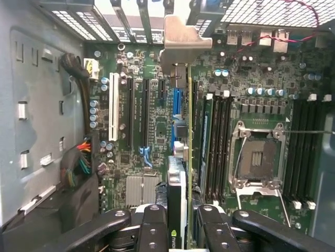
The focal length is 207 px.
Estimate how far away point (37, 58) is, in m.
0.169
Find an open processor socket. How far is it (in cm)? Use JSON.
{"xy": [257, 158], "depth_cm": 28.7}
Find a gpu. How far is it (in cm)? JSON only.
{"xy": [177, 199], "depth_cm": 11.8}
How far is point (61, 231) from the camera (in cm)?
17.4
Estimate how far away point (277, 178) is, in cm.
29.1
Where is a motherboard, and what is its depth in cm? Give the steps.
Pixel: (136, 158)
Endpoints: (99, 132), (322, 136)
Apparent size = √((322 - 99)² + (136 - 132)²) = 223 px
Actual size ≈ 30.7 cm
Distance from the camera = focal length × actual size / apparent size = 207 × 30.7 / 223 = 28.5 cm
